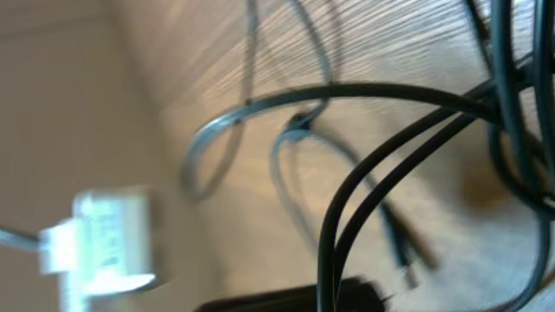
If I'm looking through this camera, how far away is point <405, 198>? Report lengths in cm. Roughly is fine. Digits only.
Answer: 23
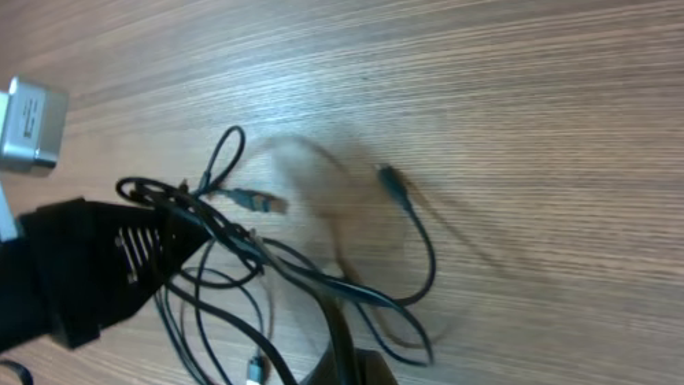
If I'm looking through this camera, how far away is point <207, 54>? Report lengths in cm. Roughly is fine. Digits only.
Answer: 38
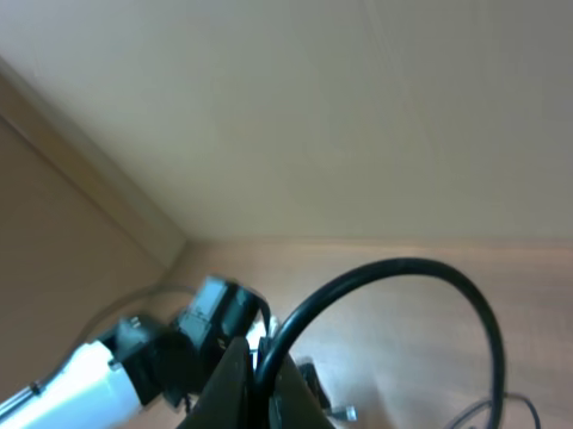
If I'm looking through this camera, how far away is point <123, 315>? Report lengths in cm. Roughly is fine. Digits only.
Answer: 95
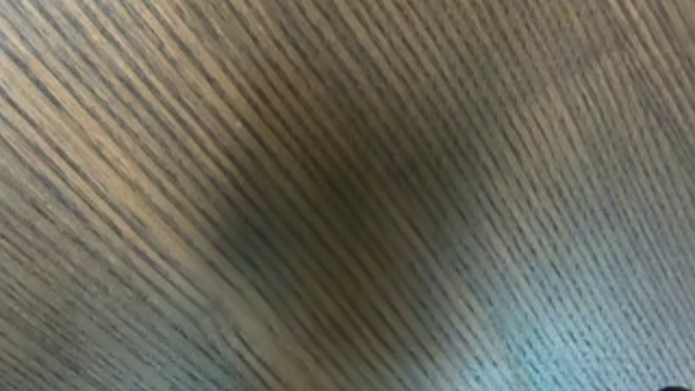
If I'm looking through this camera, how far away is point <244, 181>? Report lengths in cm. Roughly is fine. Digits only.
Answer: 13
